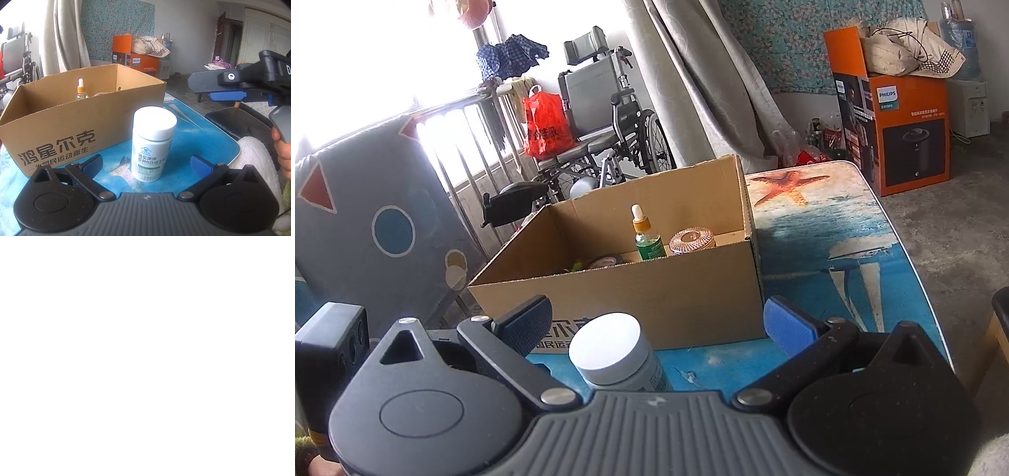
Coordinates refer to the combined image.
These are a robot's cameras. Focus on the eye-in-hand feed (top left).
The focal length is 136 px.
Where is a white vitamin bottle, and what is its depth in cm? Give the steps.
Pixel: (153, 145)
Endpoints: (131, 143), (170, 146)
Apparent size = √((170 − 131)² + (146 − 143)²) = 39 px
True size ≈ 4.8 cm
Distance = focal length × true size ÷ apparent size = 136 × 4.8 ÷ 39 = 16.7 cm
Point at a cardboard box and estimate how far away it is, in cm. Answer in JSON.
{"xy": [72, 130], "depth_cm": 18.2}
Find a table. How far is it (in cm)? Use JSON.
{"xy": [209, 138], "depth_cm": 31.7}
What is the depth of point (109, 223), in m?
0.04
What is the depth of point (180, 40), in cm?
239.1
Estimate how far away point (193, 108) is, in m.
1.53
